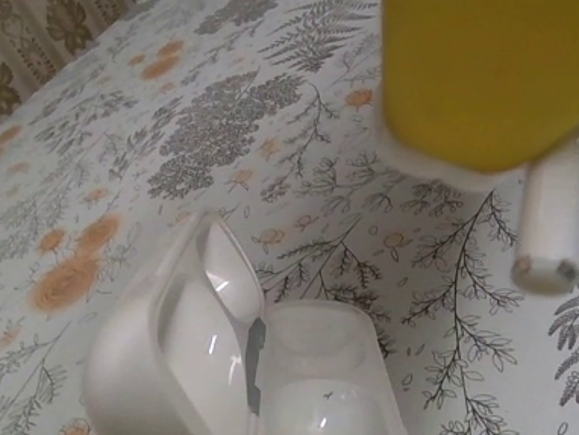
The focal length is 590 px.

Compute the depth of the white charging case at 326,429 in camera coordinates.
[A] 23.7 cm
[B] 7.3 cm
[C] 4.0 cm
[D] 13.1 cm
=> B
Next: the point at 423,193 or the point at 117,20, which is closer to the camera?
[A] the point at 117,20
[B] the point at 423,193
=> B
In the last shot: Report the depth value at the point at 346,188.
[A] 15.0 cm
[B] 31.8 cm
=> B
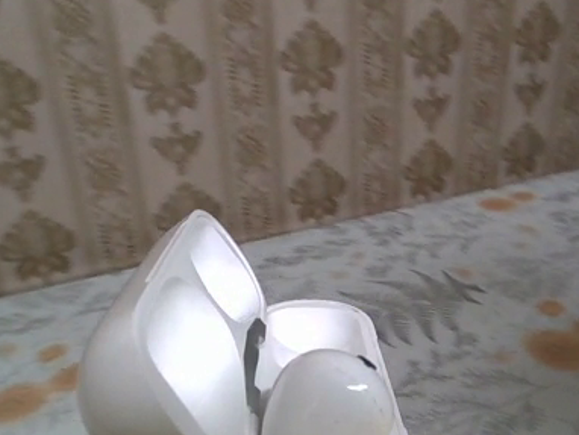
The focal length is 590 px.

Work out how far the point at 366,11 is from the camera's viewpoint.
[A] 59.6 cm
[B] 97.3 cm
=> A
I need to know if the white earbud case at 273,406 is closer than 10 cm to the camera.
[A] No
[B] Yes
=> B
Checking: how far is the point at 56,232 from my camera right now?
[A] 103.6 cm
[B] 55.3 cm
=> B
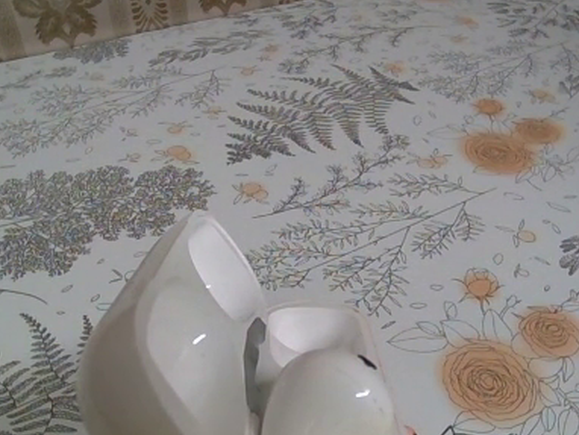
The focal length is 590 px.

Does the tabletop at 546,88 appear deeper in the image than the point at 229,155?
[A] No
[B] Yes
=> B
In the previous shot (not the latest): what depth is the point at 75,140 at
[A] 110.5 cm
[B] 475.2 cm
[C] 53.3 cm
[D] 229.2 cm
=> C
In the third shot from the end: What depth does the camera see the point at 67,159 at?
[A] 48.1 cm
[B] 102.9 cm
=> A
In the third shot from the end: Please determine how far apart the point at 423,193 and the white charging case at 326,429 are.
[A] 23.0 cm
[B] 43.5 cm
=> A
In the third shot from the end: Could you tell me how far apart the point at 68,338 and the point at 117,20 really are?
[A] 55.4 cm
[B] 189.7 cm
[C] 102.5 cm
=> A
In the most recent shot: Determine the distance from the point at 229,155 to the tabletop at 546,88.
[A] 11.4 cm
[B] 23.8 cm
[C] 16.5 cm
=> B
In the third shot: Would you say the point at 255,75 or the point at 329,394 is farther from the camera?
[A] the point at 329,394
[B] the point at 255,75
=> B
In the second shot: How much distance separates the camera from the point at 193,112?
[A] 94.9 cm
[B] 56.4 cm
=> B
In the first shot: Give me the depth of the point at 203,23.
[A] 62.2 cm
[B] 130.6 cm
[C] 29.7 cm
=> A
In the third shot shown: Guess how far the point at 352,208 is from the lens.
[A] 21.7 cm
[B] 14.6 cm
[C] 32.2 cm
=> C
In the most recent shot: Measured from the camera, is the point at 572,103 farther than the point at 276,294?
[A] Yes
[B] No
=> A
